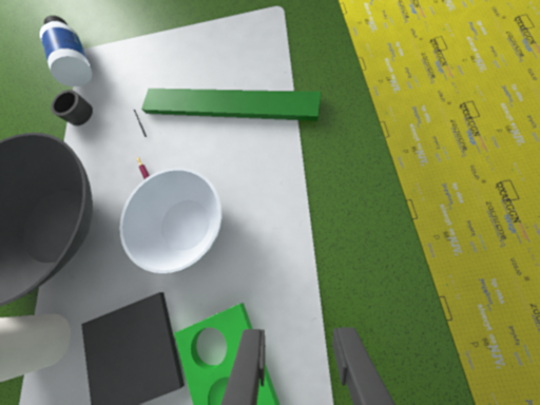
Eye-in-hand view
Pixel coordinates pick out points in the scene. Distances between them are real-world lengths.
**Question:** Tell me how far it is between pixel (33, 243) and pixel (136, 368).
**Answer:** roughly 20.6 cm

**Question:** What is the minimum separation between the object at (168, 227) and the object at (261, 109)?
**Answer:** roughly 9.1 cm

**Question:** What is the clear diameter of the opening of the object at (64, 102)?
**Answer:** roughly 3.3 cm

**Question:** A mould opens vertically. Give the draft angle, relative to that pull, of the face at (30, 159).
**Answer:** roughly 37°

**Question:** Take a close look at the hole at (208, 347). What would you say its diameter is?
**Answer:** roughly 3.5 cm

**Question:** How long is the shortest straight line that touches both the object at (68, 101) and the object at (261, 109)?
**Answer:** roughly 8.3 cm

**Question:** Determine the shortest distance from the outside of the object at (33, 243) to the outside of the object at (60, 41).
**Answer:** roughly 11.4 cm

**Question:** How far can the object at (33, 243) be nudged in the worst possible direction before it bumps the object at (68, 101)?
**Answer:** roughly 5.8 cm

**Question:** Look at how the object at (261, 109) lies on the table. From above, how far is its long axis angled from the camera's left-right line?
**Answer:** roughly 9°

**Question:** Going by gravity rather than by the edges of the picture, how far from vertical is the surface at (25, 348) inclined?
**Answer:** roughly 1°

